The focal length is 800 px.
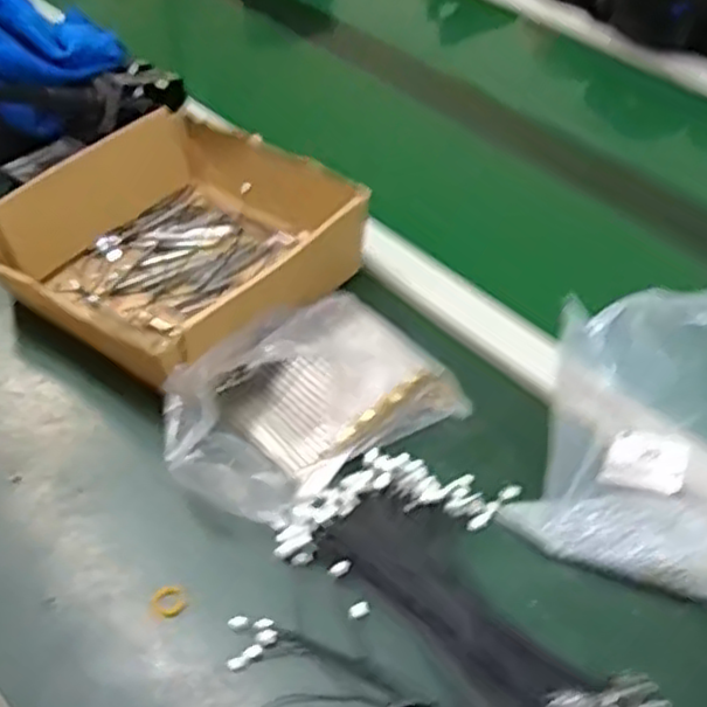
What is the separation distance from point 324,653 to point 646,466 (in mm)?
205

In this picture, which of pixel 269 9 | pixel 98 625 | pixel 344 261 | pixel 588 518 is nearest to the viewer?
pixel 98 625

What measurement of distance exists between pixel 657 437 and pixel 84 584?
0.332m

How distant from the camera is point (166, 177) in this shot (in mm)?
709

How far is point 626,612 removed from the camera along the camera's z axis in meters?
0.450

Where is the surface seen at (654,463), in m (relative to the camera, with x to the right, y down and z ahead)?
(0.164, 0.062, 0.448)

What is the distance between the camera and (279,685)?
1.342 feet

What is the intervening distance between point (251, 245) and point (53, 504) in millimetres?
281

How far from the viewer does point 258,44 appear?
141.1cm

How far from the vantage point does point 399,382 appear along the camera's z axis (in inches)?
20.79

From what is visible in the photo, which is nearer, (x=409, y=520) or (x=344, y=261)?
(x=409, y=520)

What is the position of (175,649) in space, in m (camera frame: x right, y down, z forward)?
(-0.099, 0.164, 0.421)

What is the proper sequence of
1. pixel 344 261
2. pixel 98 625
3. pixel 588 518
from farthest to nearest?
pixel 344 261 > pixel 588 518 > pixel 98 625

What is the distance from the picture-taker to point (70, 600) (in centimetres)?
43.7

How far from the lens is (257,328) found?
0.559 m

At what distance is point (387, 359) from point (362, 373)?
0.021m

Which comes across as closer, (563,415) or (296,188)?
(563,415)

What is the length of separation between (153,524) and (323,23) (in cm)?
111.9

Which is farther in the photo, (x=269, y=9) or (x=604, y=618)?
(x=269, y=9)

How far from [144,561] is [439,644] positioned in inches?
7.07

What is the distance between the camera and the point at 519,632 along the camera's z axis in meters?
0.437

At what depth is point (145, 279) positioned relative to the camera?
0.639 meters

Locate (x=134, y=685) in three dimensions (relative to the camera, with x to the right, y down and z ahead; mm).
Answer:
(-119, 180, 407)
